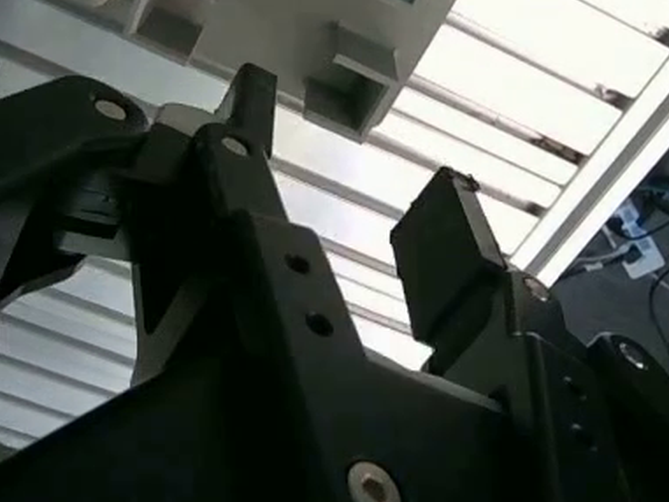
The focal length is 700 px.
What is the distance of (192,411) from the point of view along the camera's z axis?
7.2 cm

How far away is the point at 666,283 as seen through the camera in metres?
1.508

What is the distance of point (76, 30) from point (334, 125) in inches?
5.80

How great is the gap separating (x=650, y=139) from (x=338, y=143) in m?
0.175

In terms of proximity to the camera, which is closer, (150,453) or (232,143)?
(150,453)

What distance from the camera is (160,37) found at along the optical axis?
0.317 m

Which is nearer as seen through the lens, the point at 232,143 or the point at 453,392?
the point at 453,392

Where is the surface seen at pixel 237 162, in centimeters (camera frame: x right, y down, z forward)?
(-1.5, -1.4, 10.6)

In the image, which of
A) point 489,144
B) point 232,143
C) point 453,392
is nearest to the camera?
point 453,392

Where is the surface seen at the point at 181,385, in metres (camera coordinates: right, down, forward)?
(-0.016, 0.014, 0.074)

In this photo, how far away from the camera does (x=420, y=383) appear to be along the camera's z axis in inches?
3.39

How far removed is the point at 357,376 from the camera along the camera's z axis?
76 mm

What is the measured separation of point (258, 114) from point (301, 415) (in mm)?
74

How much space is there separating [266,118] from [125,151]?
34 millimetres

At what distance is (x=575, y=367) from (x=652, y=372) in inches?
0.79

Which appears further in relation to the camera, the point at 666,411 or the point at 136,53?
the point at 136,53

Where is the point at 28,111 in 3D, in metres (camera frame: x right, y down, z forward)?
(-0.043, -0.019, 0.093)

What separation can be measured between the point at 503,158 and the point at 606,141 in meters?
0.057

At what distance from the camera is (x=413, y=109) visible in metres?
0.380

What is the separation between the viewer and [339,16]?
341 millimetres

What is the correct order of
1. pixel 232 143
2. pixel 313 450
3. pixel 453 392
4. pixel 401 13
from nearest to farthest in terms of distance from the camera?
pixel 313 450 → pixel 453 392 → pixel 232 143 → pixel 401 13

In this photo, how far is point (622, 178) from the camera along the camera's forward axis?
40.4 cm

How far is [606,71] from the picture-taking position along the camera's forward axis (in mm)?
366
